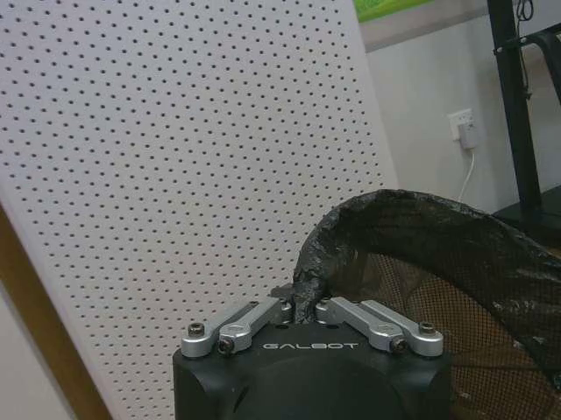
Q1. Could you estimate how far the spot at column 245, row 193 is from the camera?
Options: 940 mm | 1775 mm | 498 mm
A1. 498 mm

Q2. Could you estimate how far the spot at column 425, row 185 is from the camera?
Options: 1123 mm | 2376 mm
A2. 1123 mm

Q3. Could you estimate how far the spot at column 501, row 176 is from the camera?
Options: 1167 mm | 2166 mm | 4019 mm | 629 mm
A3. 1167 mm

